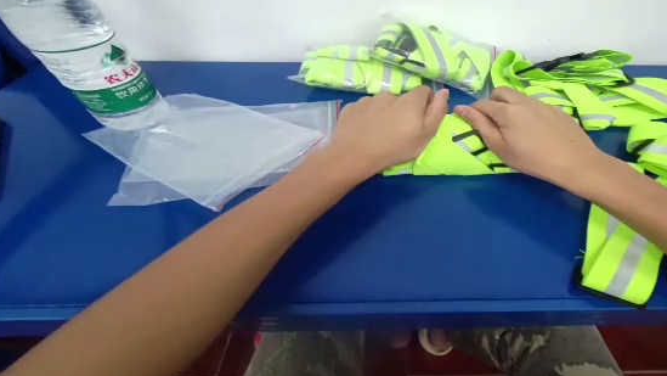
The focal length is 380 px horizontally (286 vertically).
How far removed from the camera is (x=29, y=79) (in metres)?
0.575

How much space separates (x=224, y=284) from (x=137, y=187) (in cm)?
19.0

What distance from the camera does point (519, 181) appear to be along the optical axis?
324mm

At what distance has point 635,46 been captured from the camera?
433mm

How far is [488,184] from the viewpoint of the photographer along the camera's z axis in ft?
1.097

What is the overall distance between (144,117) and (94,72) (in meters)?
0.071

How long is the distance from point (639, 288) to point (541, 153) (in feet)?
0.430

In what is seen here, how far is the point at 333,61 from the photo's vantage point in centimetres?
42.4

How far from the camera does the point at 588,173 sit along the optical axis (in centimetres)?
24.6

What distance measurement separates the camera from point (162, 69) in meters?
0.553

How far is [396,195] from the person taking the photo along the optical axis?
1.179ft

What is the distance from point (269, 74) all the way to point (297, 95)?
57 mm

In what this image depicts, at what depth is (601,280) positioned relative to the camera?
0.249 meters

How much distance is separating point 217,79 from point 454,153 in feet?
1.218

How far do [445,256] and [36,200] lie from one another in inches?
32.07

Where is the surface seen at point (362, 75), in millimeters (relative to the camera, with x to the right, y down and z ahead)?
(32, -171, 417)

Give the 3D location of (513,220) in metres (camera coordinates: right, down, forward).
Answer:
(0.152, 0.036, 0.311)

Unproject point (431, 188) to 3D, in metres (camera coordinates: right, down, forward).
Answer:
(0.093, 0.000, 0.353)
